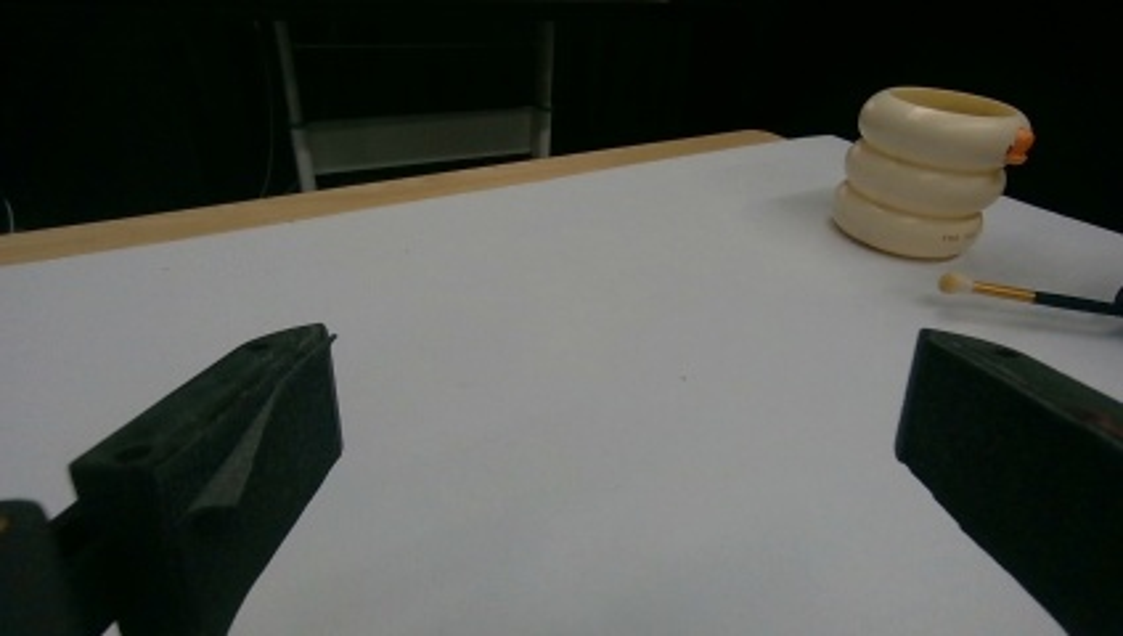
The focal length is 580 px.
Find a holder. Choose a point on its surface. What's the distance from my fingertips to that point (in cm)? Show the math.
Where the fingertips would meet: at (611, 357), depth ~ 11.4 cm
Holder: at (925, 170), depth ~ 37.7 cm
Forward = object depth - fingertip depth = 37.7 - 11.4 = 26.3 cm
Right of the fingertips ~ 23.0 cm
Down from the fingertips ~ -10.5 cm
Total distance = sqrt(forward**2 + right**2 + down**2) = sqrt(26.3**2 + 23.0**2 + (-10.5)**2) = 36.5 cm
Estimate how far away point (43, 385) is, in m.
0.251
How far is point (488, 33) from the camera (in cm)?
164.2
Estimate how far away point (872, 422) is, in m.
0.269
